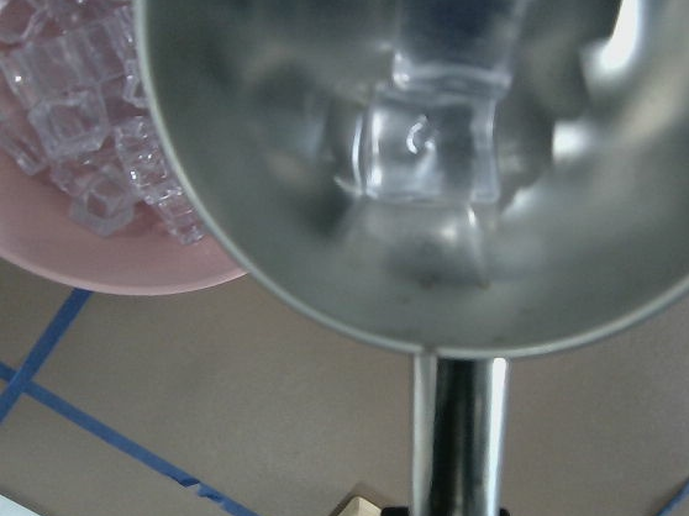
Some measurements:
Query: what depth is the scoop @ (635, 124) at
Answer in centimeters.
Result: 11.9
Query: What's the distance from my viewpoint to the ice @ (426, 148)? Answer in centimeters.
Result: 12.0
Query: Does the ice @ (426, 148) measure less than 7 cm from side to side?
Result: yes
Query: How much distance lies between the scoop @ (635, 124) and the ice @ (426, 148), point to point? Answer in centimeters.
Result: 4.4
